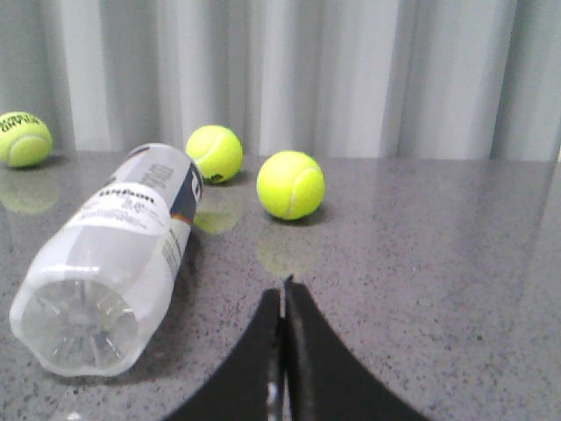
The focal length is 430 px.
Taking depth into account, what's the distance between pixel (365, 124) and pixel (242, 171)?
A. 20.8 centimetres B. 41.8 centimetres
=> A
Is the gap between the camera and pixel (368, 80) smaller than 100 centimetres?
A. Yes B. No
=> A
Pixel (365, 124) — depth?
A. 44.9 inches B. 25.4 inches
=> B
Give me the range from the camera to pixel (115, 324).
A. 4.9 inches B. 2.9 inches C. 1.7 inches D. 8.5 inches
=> D
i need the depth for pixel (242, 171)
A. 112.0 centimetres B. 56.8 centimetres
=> B
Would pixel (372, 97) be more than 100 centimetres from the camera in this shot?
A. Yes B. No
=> B
